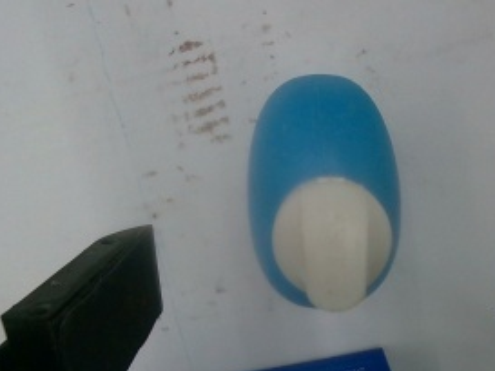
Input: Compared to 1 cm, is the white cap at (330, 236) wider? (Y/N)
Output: Y.
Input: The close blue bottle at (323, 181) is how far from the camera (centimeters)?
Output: 10.8 cm.
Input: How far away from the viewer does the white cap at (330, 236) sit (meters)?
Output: 0.098 m.
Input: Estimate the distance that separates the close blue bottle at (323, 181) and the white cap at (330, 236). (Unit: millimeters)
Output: 18 mm.
